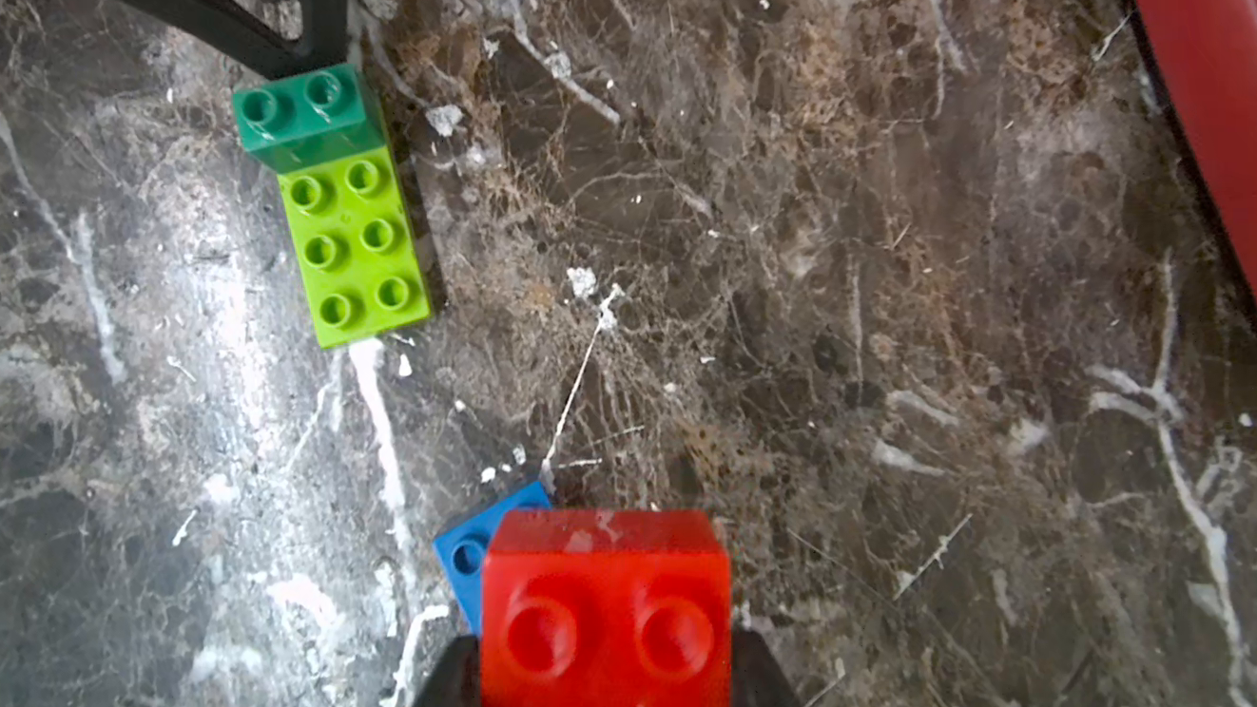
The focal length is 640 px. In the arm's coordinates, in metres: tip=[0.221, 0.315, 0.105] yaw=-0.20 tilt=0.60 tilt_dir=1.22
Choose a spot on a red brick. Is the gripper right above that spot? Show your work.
Red brick: at (607, 686)
Where the gripper would land: (611, 668)
Offset right in the image ≈ -0.002 m
Offset up in the image ≈ 0.005 m (as if seen from straight overhead; perspective puts the point's pixel below the landing spot)
Image right, in the arm's axes = (cos(yaw), sin(yaw)) = (cos(-0.20), sin(-0.20)) = (0.980, -0.199)
Image up, in the arm's axes = (-sin(yaw), cos(yaw)) = (0.199, 0.980)
Move = offset right × image right + offset up × image up = -0.002 × (0.980, -0.199) + 0.005 × (0.199, 0.980) = (-0.001, 0.005) m
New position = tip + move = (0.221, 0.315) + (-0.001, 0.005) = (0.220, 0.320) m
Length of the move = √((-0.001)² + 0.005²) = 0.005 m
Lined up (within 0.02 m)? 0.005 < 0.02, so yes
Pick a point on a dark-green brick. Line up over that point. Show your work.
Dark-green brick: at (303, 117)
Where the gripper would land: (611, 668)
Offset right in the image ≈ -0.074 m
Offset up in the image ≈ 0.103 m
Image right, in the arm's axes = (cos(yaw), sin(yaw)) = (cos(-0.20), sin(-0.20)) = (0.980, -0.199)
Image up, in the arm's axes = (-sin(yaw), cos(yaw)) = (0.199, 0.980)
Move = offset right × image right + offset up × image up = -0.074 × (0.980, -0.199) + 0.103 × (0.199, 0.980) = (-0.052, 0.116) m
New position = tip + move = (0.221, 0.315) + (-0.052, 0.116) = (0.169, 0.431) m
Length of the move = √((-0.052)² + 0.116²) = 0.127 m
Lined up already (within 0.02 m)? 0.127 ≥ 0.02, so no
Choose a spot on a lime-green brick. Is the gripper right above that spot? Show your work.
Lime-green brick: at (355, 244)
Where the gripper would land: (611, 668)
Offset right in the image ≈ -0.063 m
Offset up in the image ≈ 0.076 m
Image right, in the arm's axes = (cos(yaw), sin(yaw)) = (cos(-0.20), sin(-0.20)) = (0.980, -0.199)
Image up, in the arm's axes = (-sin(yaw), cos(yaw)) = (0.199, 0.980)
Move = offset right × image right + offset up × image up = -0.063 × (0.980, -0.199) + 0.076 × (0.199, 0.980) = (-0.047, 0.087) m
New position = tip + move = (0.221, 0.315) + (-0.047, 0.087) = (0.174, 0.402) m
Length of the move = √((-0.047)² + 0.087²) = 0.099 m
Lined up (within 0.02 m)? 0.099 ≥ 0.02, so no
